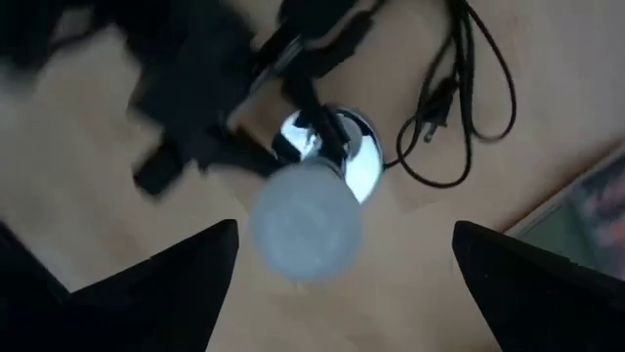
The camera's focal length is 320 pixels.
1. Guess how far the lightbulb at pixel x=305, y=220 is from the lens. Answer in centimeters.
The depth is 15.5 cm.
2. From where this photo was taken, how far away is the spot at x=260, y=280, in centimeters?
I'd estimate 33.4 cm.
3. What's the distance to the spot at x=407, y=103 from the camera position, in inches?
It's 10.4 in away.
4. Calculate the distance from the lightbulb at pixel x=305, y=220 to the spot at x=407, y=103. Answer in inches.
~6.3 in
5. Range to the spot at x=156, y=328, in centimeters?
6.3 cm or so.
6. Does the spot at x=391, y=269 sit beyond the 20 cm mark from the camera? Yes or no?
yes
